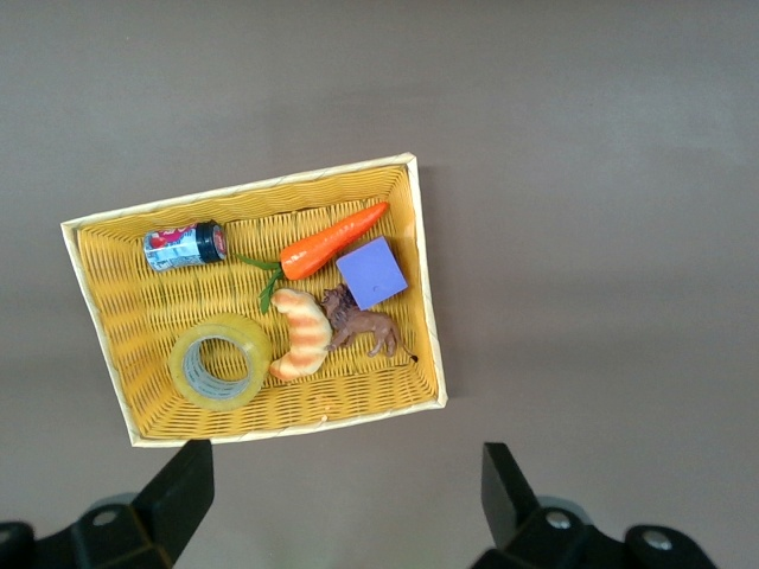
the tape aperture needed	0.108m
the tape depth from viewpoint	0.554m
the yellow basket width, estimated	0.381m
